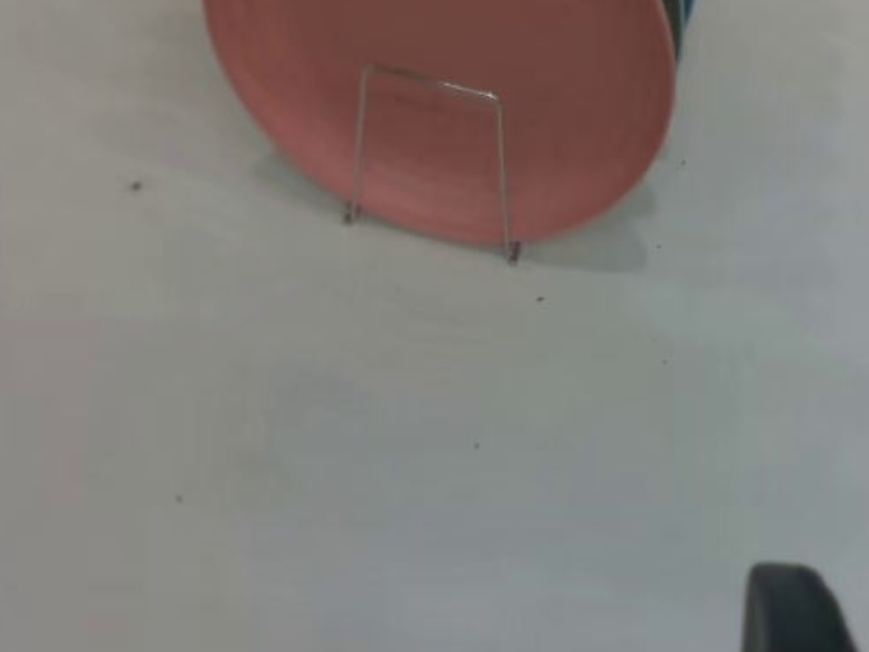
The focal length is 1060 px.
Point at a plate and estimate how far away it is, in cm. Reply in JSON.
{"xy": [448, 18], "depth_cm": 48.6}
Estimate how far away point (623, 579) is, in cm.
44.8
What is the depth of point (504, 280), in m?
0.521
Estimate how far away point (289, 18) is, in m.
0.496
